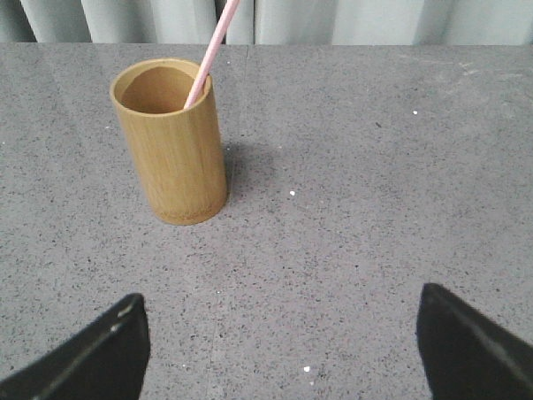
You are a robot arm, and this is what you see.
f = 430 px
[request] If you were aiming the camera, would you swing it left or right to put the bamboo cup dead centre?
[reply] left
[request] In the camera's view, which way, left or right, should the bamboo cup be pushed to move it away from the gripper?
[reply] left
